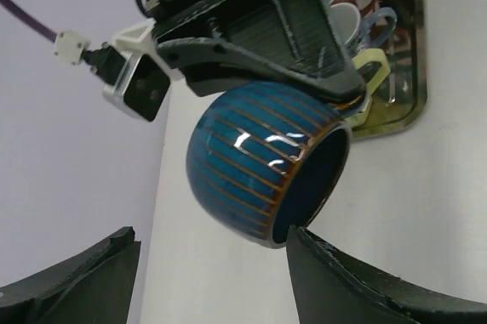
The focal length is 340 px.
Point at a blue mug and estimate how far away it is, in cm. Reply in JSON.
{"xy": [266, 155], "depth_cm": 15.0}
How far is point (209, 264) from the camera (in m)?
0.606
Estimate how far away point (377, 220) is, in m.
0.408
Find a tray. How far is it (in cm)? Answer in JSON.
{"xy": [398, 101], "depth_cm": 41.3}
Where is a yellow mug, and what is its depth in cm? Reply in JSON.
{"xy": [369, 55], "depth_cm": 35.3}
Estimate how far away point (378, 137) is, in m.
0.430
